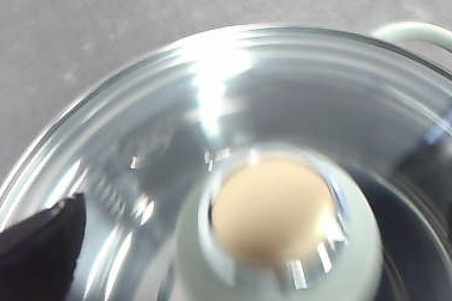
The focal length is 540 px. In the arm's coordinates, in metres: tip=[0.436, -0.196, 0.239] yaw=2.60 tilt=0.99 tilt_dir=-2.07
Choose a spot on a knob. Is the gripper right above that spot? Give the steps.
Knob: at (276, 243)
Spot straight below the gripper: (278, 256)
Offset right in the picture: about 0.000 m
Offset up in the picture: about 0.004 m
Picture right, in the arm's axes = (cos(yaw), sin(yaw)) = (cos(2.60), sin(2.60)) = (-0.857, 0.516)
Picture up, in the arm's axes = (-sin(yaw), cos(yaw)) = (-0.516, -0.857)
Move = offset right * picture right + offset up * picture up = 0.000 * (-0.857, 0.516) + 0.004 * (-0.516, -0.857) = (-0.002, -0.003) m
Goal = tip + move = (0.436, -0.196) + (-0.002, -0.003) = (0.434, -0.199) m
Distance to move = sqrt((-0.002)^2 + (-0.003)^2) = 0.004 m
Lined up (within 0.02 m)? 0.004 < 0.02, so yes
